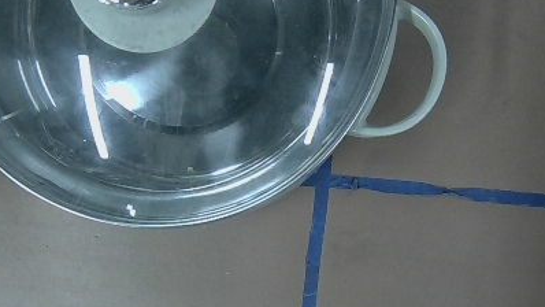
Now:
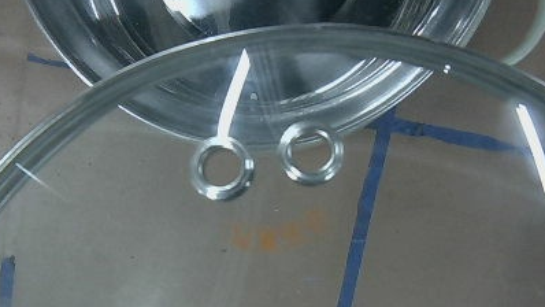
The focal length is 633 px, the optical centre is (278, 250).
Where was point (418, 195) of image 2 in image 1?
[362, 245]
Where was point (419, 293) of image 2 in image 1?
out of view
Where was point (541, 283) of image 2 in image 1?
out of view
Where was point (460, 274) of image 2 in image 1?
out of view
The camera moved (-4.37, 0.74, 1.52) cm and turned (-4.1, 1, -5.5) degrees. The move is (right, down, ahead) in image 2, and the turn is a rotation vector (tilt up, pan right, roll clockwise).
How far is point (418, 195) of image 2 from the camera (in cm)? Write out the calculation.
Same point in image 1: (362, 245)
Lens distortion: small
With the camera's turn undone = (362, 245) rotated by (4.1, -1, 5.5) degrees = (353, 207)
Parallax in x = 353 - 418 = -65 px
Pixels from centre = 353 - 278 = 75 px
Depth = (focal length * move right - pixels from centre * move ahead) / parallax = (633 * (-4.37) - 75 * 1.52) / (-65) = (-2766.21 - 114) / (-65) = -2880.21 / (-65) = 44.3 cm
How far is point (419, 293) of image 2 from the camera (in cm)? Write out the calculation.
Same point in image 1: out of view, so can't triangulate
Depth by eye ~ 46.0 cm
